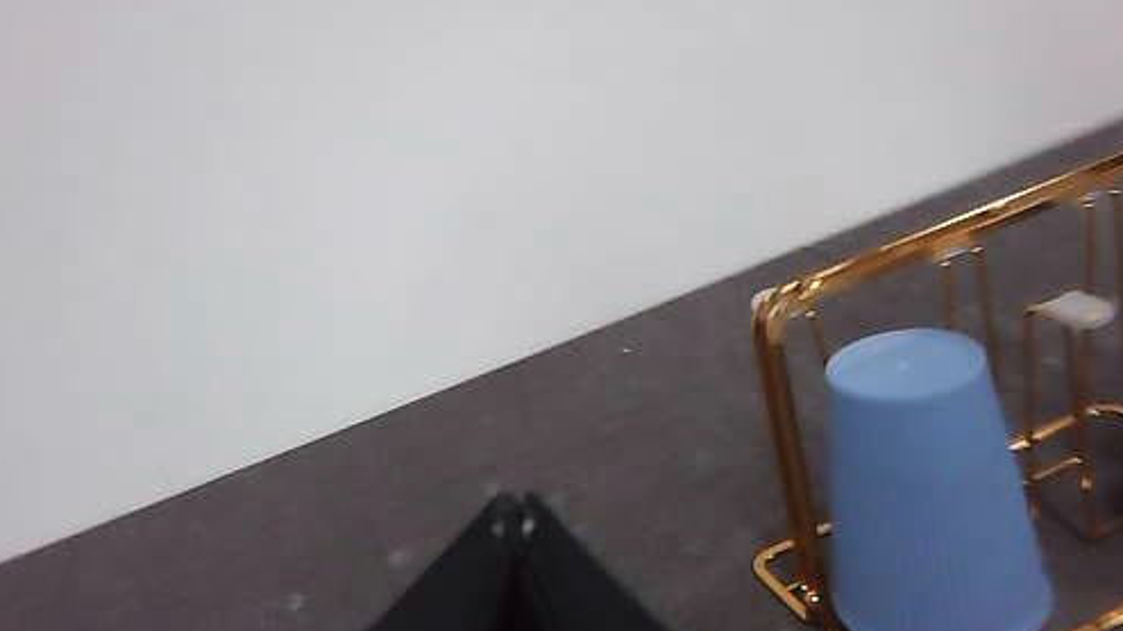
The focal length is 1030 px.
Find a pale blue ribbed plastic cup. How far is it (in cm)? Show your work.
Pixel: (938, 575)
Endpoints: (833, 522), (1017, 472)
Span in the image = sqrt((1017 - 833)^2 + (522 - 472)^2) = 191 px
Real span: about 6.8 cm
Depth = focal length * real span / span in the image = 1030 * 6.8 / 191 = 36.7 cm
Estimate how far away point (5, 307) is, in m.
0.69
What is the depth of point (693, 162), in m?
0.82
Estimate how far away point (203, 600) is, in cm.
63.7
